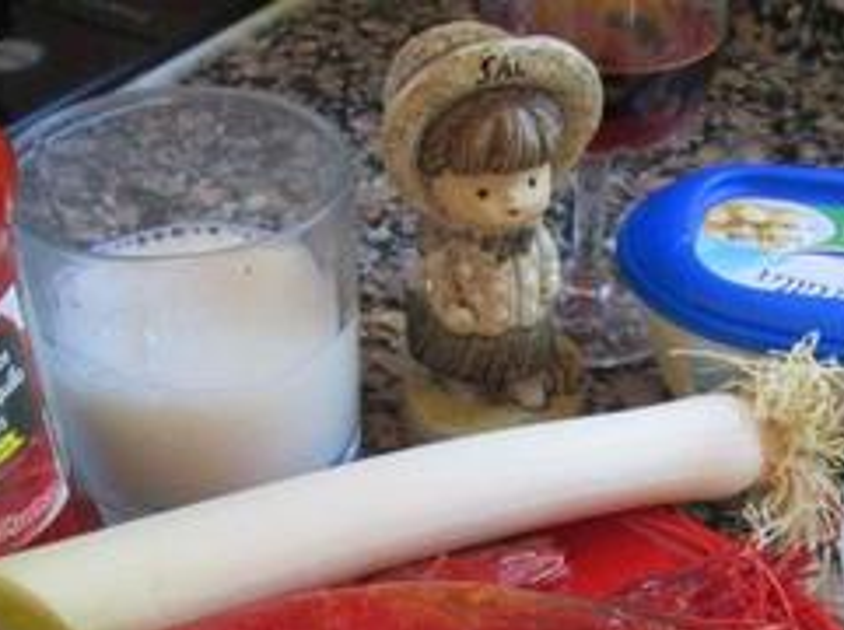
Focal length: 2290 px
<question>I need the length of the ceramic figurine located at [485, 218].</question>
<answer>90 mm</answer>
<question>Is the figurine's straw hat located at [471, 75] more than 20 mm wide, edge to edge? Answer yes or no.</question>
<answer>yes</answer>
<question>Set the gripper width for the glass of white liquid located at [194, 292]: how wide is it?</question>
<answer>74 mm</answer>
